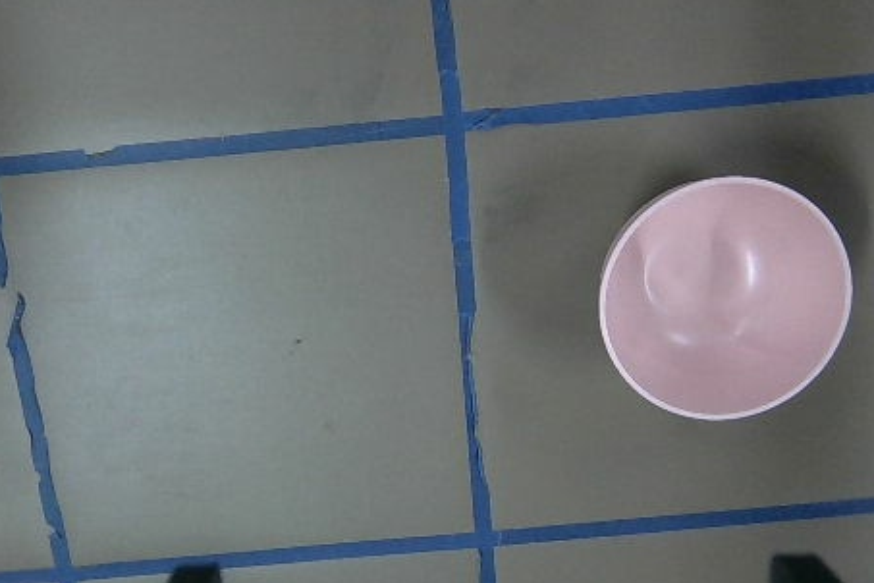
[request] To grasp the bowl at 726,282, what opening width is needed?
[reply] about 11.7 centimeters
[request] Let me know the depth of the bowl at 726,282.
[reply] about 47.2 centimeters
